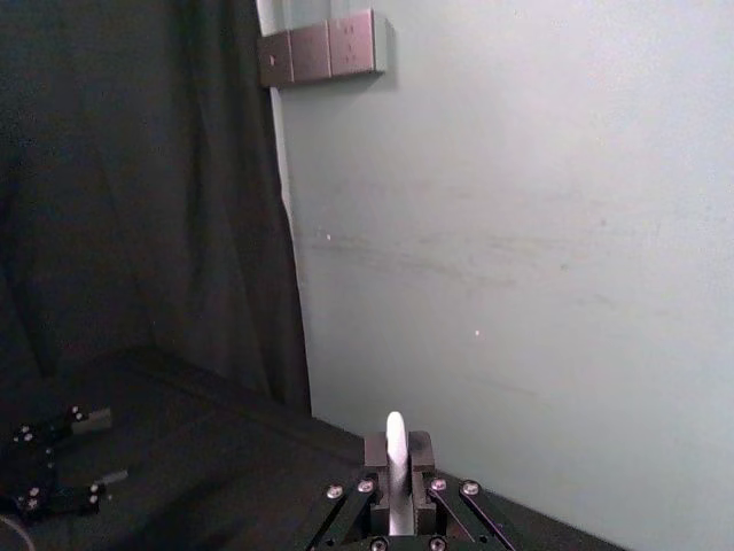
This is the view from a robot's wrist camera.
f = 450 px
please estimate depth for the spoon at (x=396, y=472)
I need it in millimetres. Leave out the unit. 149
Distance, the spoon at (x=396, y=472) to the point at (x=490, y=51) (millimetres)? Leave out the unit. 659
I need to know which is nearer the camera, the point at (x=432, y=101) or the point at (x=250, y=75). point at (x=432, y=101)
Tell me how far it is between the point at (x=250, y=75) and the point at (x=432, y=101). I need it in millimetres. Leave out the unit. 367
